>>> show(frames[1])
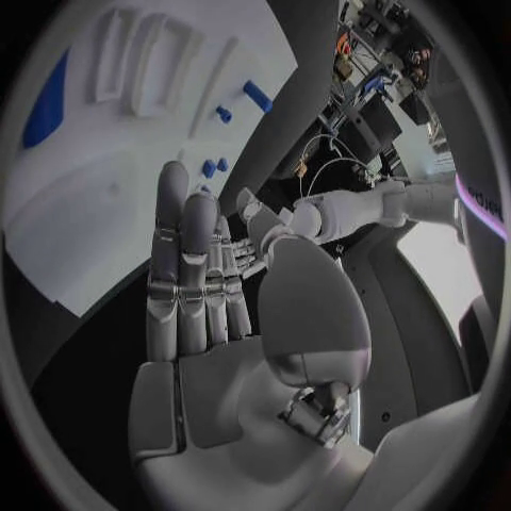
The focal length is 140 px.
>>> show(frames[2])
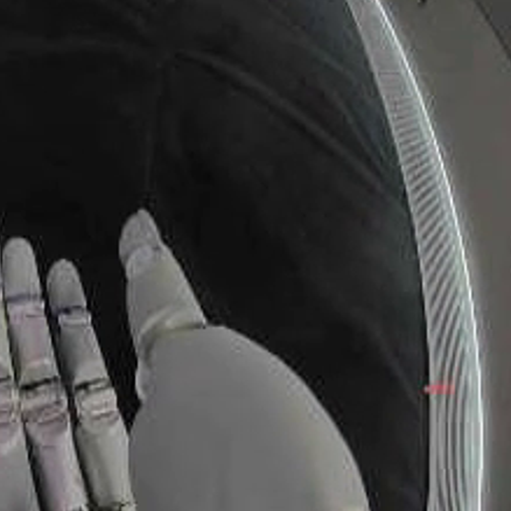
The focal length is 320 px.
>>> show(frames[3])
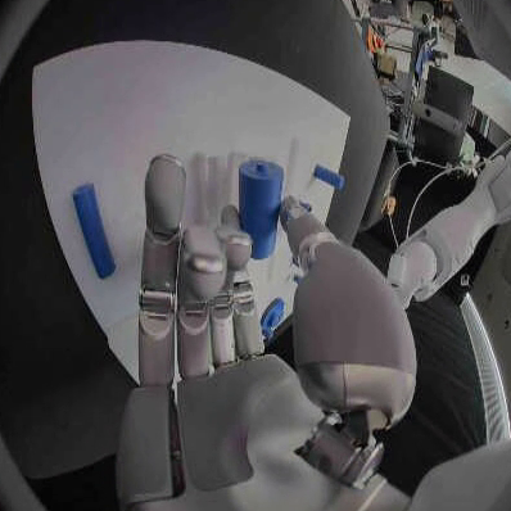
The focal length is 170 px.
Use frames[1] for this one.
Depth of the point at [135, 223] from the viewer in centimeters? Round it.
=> 17
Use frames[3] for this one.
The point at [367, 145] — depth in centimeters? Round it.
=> 36
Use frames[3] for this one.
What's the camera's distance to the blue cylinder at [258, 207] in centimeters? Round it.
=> 12
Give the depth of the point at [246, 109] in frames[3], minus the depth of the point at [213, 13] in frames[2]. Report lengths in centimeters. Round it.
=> -99
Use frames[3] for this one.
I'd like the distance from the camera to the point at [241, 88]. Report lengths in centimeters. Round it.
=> 12
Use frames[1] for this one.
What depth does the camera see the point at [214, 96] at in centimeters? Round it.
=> 12
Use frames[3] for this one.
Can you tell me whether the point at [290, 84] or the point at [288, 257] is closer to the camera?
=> point at [290, 84]
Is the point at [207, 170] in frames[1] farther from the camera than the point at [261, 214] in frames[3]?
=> yes
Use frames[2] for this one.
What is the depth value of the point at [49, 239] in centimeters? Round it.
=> 50
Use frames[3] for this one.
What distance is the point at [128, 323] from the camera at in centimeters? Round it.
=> 13
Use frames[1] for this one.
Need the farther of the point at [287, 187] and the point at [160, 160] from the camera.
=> point at [287, 187]
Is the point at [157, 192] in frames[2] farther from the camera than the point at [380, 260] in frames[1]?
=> no
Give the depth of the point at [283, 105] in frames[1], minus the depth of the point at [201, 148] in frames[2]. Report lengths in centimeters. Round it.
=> -58
